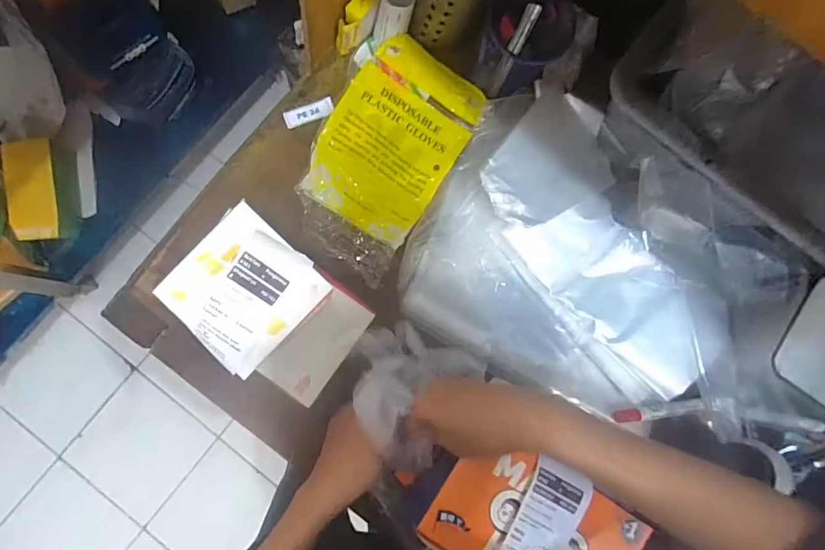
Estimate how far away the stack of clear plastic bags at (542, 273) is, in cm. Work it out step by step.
Edges: (433, 197), (727, 378)
True span ≈ 38.1 cm
Span in pixels = √((727 - 433)² + (378 - 197)²) = 345 px
Focal length ≈ 450 px
Depth = focal length × true span / span in pixels = 450 × 38.1 / 345 = 49.7 cm
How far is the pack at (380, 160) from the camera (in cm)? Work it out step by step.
Edges: (443, 64), (327, 252)
True span ≈ 24.8 cm
Span in pixels = √((443 - 327)² + (252 - 64)²) = 221 px
Depth = focal length × true span / span in pixels = 450 × 24.8 / 221 = 50.5 cm
